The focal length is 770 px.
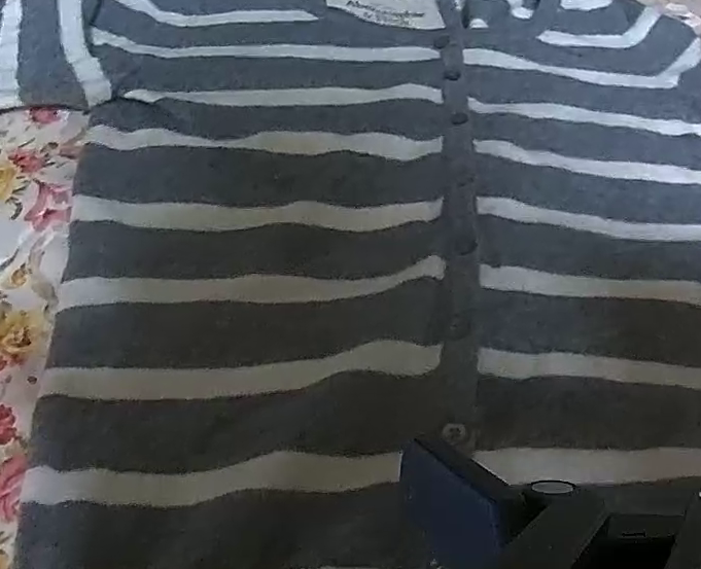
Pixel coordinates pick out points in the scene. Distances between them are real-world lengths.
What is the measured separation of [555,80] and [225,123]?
0.192 meters

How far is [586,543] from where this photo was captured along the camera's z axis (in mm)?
89

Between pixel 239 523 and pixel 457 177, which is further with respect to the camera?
pixel 457 177

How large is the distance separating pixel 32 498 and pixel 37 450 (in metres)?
0.019

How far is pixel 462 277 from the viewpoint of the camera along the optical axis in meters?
0.296

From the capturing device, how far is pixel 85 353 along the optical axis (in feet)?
0.879

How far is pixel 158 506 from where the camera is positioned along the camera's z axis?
232mm

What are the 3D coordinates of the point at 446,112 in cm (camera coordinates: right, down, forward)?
(4.8, -8.3, 36.8)

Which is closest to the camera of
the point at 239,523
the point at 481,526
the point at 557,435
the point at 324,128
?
the point at 481,526

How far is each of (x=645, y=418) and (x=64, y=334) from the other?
0.733 ft

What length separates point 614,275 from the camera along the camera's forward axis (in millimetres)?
317

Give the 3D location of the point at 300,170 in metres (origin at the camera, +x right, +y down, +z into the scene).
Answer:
(-0.021, -0.049, 0.328)

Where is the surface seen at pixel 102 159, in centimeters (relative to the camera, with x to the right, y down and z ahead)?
(-10.6, -5.4, 31.7)

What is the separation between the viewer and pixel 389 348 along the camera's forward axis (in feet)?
0.900

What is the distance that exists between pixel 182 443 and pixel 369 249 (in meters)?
0.111

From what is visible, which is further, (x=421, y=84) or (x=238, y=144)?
(x=421, y=84)

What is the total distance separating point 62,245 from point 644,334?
24.5cm

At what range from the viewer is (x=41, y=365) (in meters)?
0.274

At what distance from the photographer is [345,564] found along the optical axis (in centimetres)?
22.8

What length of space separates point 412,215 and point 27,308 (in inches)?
6.44

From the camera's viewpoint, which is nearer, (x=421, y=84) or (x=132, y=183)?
(x=132, y=183)

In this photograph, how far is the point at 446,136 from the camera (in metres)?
0.354

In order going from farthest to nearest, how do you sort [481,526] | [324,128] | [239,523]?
[324,128] > [239,523] > [481,526]
